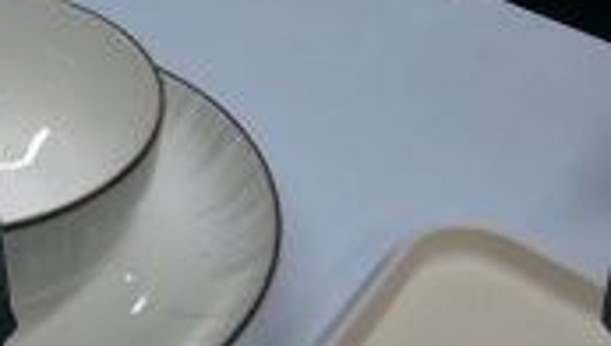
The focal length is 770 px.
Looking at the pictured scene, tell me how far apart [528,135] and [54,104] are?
0.225 metres

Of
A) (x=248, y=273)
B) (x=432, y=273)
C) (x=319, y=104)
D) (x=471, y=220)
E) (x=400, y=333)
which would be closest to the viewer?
(x=248, y=273)

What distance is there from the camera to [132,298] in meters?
0.251

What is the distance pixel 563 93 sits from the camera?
1.326 ft

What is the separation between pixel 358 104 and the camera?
0.369 metres

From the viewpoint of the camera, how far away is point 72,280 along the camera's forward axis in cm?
20.7

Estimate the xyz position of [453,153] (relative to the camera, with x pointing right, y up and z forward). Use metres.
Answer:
(0.067, 0.008, 0.354)

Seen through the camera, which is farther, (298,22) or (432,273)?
(298,22)

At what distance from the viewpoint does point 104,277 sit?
0.843 feet

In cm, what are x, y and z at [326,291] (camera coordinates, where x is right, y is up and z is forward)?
(0.7, -4.3, 27.9)

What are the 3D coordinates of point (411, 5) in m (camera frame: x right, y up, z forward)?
(0.059, 0.094, 0.447)

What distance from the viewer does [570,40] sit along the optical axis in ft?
1.459

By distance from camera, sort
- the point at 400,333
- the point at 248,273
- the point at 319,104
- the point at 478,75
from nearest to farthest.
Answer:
the point at 248,273 → the point at 400,333 → the point at 319,104 → the point at 478,75

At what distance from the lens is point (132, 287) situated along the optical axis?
25.5 cm

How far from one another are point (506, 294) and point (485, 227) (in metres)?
0.027

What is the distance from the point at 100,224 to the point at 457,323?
14.0 cm

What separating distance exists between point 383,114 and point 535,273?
110 mm

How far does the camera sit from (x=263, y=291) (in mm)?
230

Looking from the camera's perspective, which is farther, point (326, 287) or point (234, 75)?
point (234, 75)

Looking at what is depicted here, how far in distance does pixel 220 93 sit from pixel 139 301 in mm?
134

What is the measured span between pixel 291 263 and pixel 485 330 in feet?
0.243

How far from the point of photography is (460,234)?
29.7 cm
